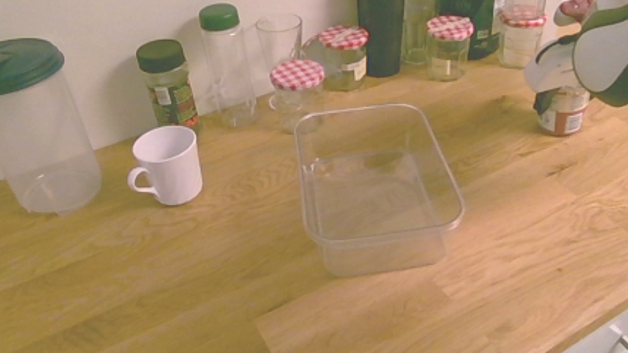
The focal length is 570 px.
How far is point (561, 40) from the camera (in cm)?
69.5
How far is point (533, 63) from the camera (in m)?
0.743
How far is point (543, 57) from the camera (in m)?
0.715
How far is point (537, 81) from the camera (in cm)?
74.3
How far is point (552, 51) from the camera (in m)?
0.708
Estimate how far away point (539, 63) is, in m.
0.727
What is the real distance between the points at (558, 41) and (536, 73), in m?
0.058
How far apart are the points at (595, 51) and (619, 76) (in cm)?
3.5
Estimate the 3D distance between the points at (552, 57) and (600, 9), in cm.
7.6
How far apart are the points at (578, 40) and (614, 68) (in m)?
0.056
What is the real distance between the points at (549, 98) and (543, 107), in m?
0.024
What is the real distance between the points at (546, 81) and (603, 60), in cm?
18.6
